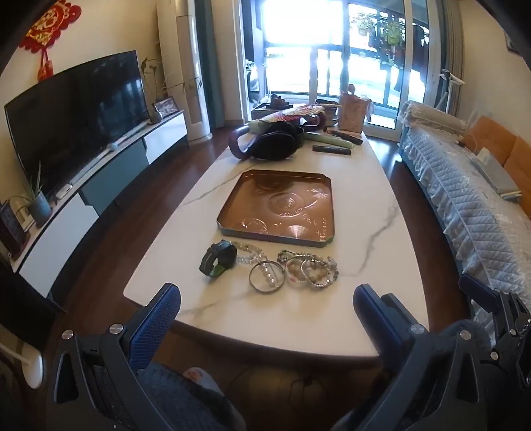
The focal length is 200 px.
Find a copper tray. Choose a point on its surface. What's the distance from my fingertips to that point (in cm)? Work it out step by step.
Where the fingertips would meet: at (265, 278), depth ~ 13.1 cm
Copper tray: at (284, 207), depth ~ 48.4 cm
Ahead = object depth - fingertip depth = 48.4 - 13.1 = 35.3 cm
Right of the fingertips ~ 4.5 cm
Down from the fingertips ~ -7.6 cm
Total distance = sqrt(ahead**2 + right**2 + down**2) = sqrt(35.3**2 + 4.5**2 + (-7.6)**2) = 36.4 cm
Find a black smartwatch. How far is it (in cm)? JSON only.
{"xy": [222, 252], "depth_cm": 33.4}
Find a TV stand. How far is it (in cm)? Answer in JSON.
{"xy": [106, 177], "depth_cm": 90.8}
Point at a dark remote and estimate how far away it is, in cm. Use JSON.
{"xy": [319, 149], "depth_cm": 70.4}
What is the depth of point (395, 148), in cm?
173.9
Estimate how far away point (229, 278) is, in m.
0.353
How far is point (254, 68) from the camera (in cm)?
234.5
